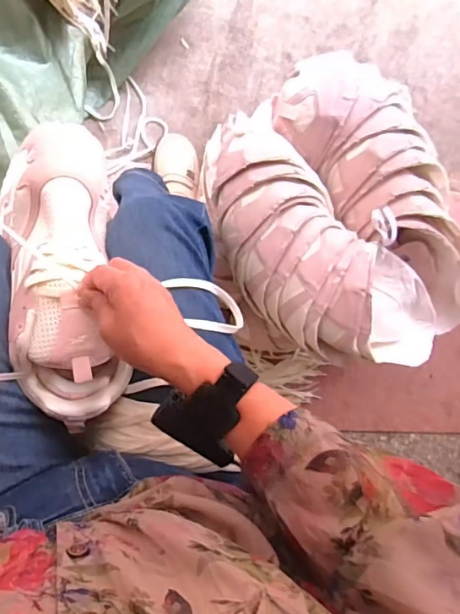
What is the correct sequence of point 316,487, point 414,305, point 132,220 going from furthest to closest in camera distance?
point 414,305 → point 132,220 → point 316,487

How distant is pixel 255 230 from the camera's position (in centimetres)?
71.2

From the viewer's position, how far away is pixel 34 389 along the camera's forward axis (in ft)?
1.34

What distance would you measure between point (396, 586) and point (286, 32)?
106.5 cm

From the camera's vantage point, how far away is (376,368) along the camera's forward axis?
1025mm

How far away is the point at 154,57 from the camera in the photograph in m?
0.97

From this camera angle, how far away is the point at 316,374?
0.98m

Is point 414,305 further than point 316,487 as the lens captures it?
Yes

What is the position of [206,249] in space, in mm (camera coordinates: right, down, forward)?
(-30, -61, 543)

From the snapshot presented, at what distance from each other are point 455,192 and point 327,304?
59.9 cm

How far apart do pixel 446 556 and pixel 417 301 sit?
0.62 meters

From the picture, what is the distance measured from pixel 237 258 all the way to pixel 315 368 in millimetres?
363

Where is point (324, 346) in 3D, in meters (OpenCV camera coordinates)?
(0.140, 0.066, 0.758)

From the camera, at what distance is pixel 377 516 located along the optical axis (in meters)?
0.28

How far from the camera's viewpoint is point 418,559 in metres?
0.25

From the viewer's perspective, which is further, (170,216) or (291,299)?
(291,299)

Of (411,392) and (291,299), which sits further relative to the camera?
(411,392)

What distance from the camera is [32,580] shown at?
23.0 centimetres

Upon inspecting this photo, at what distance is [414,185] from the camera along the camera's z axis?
0.77 m

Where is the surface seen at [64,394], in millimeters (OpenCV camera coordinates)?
(-159, 85, 428)

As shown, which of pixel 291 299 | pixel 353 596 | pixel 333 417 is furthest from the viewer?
pixel 333 417

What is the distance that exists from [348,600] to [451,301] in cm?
70.0

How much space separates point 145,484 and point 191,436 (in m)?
0.05
